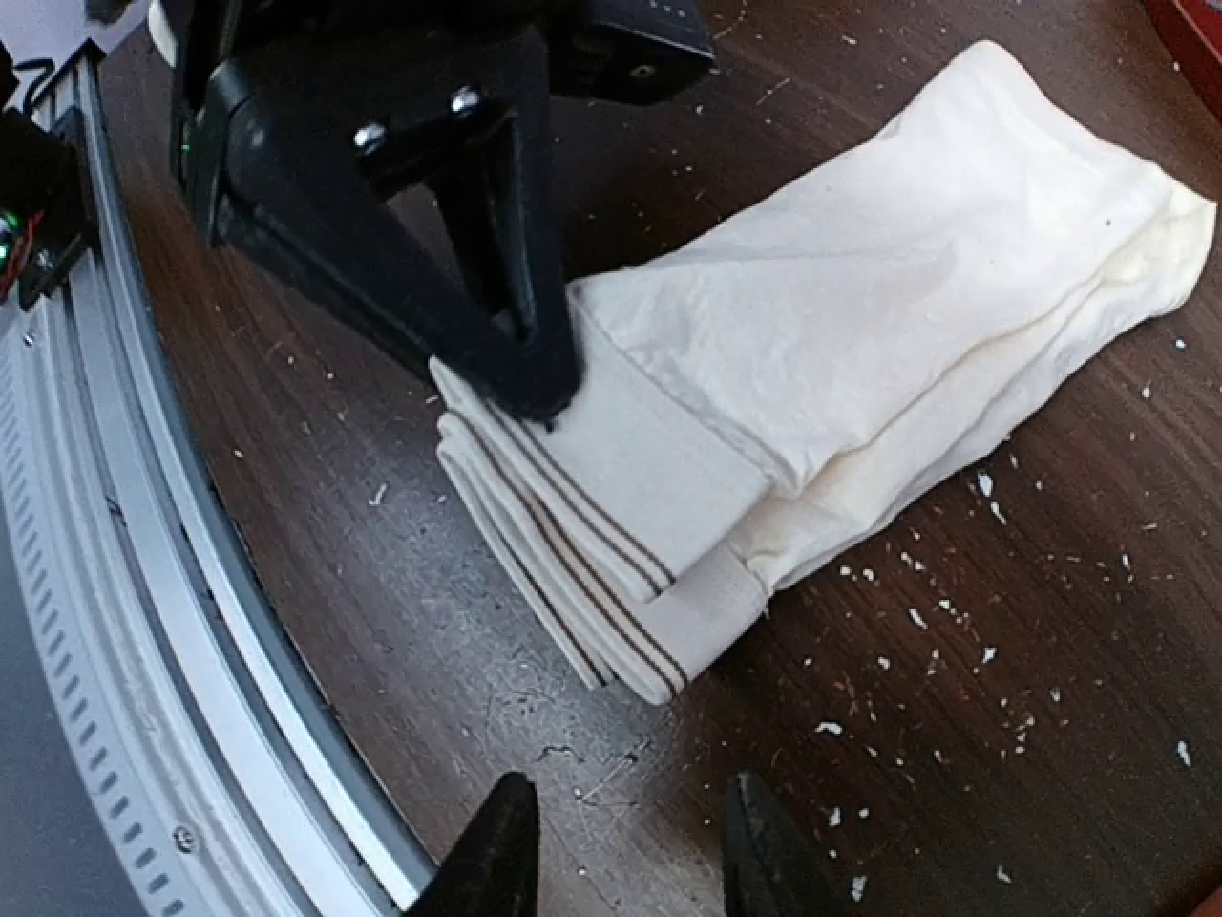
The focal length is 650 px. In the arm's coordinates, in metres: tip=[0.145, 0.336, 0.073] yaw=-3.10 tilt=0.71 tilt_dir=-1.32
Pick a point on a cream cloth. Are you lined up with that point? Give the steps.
Cream cloth: pixel (795, 371)
Spot straight below the gripper: (676, 740)
Error right in the picture ≈ 0.035 m
Error up in the picture ≈ 0.085 m
Picture right, in the arm's axes = (cos(yaw), sin(yaw)) = (cos(-3.10), sin(-3.10)) = (-0.999, -0.042)
Picture up, in the arm's axes = (-sin(yaw), cos(yaw)) = (0.042, -0.999)
Move = error right · picture right + error up · picture up = 0.035 · (-0.999, -0.042) + 0.085 · (0.042, -0.999) = (-0.031, -0.086) m
New position = tip + move = (0.145, 0.336) + (-0.031, -0.086) = (0.114, 0.250) m
Distance to move = √((-0.031)² + (-0.086)²) = 0.091 m
Lined up (within 0.02 m)? 0.091 ≥ 0.02, so no
